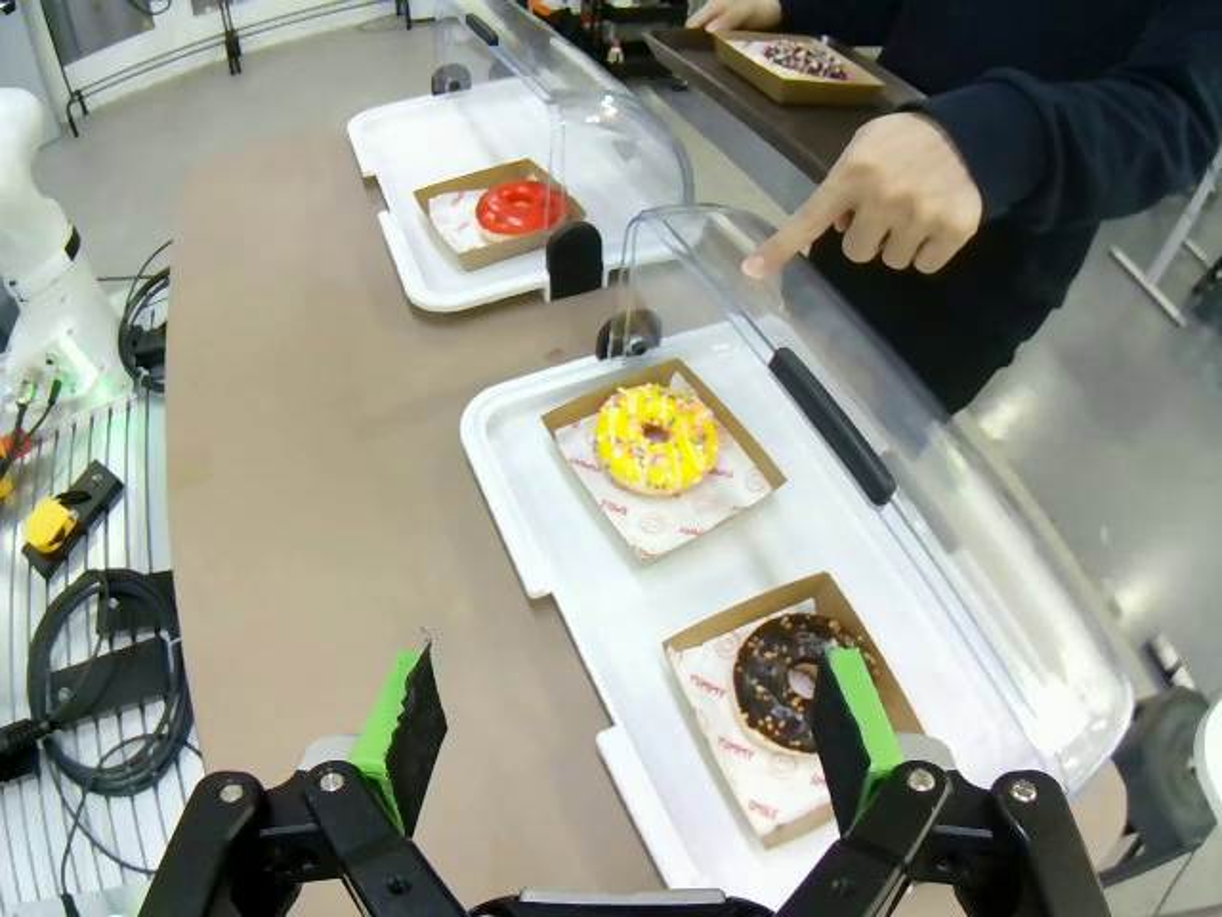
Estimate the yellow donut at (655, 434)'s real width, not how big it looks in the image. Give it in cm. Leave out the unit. 9.1
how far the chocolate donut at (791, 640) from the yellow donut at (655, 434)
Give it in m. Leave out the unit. 0.181
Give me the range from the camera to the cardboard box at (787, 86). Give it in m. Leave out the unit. 0.523
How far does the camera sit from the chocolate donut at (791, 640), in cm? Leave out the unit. 42.2
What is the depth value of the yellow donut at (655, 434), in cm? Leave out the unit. 51.1
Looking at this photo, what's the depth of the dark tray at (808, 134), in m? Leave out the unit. 0.504
